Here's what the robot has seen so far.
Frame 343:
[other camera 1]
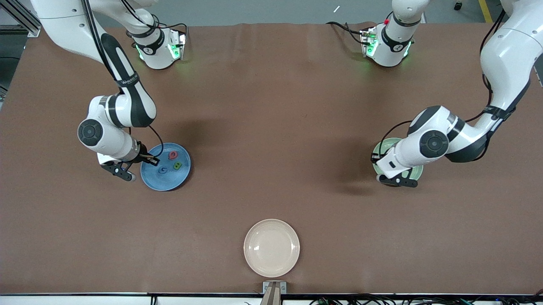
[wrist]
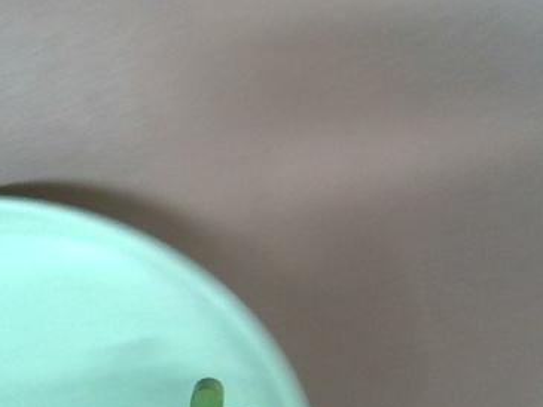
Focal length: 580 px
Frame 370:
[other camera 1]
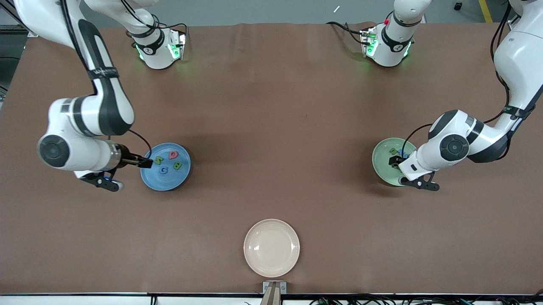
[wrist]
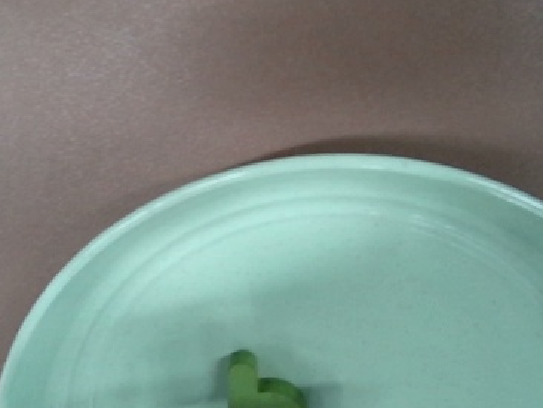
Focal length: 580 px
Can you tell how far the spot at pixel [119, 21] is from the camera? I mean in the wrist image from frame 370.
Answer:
The distance between the lens and the spot at pixel [119, 21] is 157 mm.
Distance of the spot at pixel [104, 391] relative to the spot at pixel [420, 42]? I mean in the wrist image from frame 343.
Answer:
The direct distance between the spot at pixel [420, 42] and the spot at pixel [104, 391] works out to 162 mm.
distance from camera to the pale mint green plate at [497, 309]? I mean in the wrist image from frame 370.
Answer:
Measured from the camera, the pale mint green plate at [497, 309] is 164 mm away.
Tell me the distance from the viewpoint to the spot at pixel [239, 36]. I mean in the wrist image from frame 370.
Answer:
The range from the camera to the spot at pixel [239, 36] is 156 mm.
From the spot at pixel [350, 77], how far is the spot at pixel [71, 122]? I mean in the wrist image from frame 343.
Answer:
The spot at pixel [71, 122] lies at a distance from the spot at pixel [350, 77] of about 91 mm.
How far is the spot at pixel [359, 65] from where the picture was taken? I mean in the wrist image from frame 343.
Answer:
Relative to the camera, the spot at pixel [359, 65] sits at a depth of 188 mm.
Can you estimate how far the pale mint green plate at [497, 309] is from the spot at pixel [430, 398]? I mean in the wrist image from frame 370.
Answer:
The real-world distance between the spot at pixel [430, 398] and the pale mint green plate at [497, 309] is approximately 35 mm.
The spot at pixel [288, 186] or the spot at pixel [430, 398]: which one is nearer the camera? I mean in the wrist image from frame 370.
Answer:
When the spot at pixel [288, 186] and the spot at pixel [430, 398] are compared by distance to the camera, the closer is the spot at pixel [288, 186].
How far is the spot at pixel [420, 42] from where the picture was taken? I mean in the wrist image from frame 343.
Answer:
The camera is separated from the spot at pixel [420, 42] by 187 mm.
